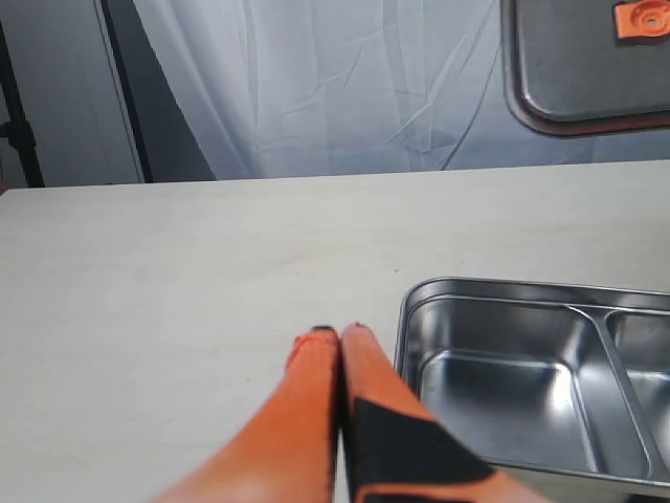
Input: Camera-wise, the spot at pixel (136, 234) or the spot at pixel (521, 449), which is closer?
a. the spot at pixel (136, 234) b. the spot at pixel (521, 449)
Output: b. the spot at pixel (521, 449)
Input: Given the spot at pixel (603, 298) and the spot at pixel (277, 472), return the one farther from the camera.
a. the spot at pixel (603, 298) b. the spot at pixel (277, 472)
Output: a. the spot at pixel (603, 298)
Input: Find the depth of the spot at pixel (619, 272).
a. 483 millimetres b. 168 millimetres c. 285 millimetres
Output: a. 483 millimetres
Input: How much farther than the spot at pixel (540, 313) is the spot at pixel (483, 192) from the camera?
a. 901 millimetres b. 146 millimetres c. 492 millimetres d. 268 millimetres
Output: d. 268 millimetres
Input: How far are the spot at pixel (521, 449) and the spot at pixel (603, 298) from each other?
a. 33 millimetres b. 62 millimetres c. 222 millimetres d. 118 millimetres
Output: d. 118 millimetres
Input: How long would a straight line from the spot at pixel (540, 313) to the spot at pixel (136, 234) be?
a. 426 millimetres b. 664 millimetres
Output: a. 426 millimetres
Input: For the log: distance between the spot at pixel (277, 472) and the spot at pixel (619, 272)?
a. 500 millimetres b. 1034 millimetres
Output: a. 500 millimetres
